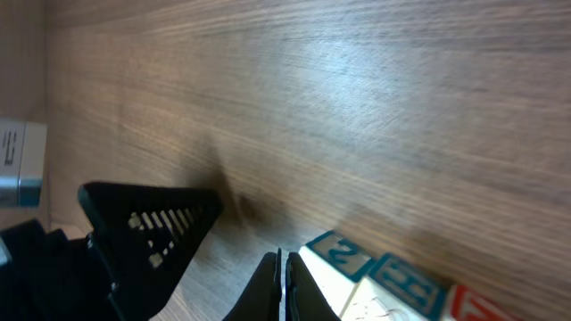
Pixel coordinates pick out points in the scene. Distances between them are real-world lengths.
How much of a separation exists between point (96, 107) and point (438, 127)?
0.364 meters

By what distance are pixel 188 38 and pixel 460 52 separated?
0.614ft

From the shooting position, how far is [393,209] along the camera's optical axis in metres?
0.139

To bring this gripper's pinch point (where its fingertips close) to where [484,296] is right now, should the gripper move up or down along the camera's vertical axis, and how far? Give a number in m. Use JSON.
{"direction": "down", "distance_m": 0.022}

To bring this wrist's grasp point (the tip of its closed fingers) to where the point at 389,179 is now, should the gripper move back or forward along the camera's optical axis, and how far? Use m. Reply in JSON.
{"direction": "forward", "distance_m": 0.044}

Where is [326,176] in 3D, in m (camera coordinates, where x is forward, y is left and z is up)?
(0.159, -0.024, -0.009)

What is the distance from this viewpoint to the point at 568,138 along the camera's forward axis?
100 mm

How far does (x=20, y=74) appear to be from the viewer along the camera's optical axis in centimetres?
44.5

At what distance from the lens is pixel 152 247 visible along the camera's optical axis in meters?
0.143

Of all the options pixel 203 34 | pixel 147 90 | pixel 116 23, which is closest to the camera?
pixel 203 34

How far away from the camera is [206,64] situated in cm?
21.2

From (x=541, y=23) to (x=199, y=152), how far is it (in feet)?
0.671

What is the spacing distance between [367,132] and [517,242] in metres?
0.075

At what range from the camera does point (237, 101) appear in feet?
0.643

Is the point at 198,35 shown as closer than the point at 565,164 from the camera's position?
No

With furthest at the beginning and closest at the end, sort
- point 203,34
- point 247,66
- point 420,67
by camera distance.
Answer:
point 203,34
point 247,66
point 420,67

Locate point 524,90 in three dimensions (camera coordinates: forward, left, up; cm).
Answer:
(10.6, -8.9, 2.6)

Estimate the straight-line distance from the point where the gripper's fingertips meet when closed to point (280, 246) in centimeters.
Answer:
9.1

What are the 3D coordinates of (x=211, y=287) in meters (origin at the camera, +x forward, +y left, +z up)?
(0.232, 0.057, -0.103)

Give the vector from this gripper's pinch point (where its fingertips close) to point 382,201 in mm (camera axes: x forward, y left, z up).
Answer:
(47, -49, 14)

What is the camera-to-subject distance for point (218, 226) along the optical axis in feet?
0.722

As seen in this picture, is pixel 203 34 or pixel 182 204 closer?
pixel 182 204

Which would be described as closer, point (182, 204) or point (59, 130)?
point (182, 204)

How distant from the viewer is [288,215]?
0.178 metres

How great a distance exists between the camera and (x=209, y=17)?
8.15 inches

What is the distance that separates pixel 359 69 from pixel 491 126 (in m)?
0.062

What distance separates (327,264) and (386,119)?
72mm
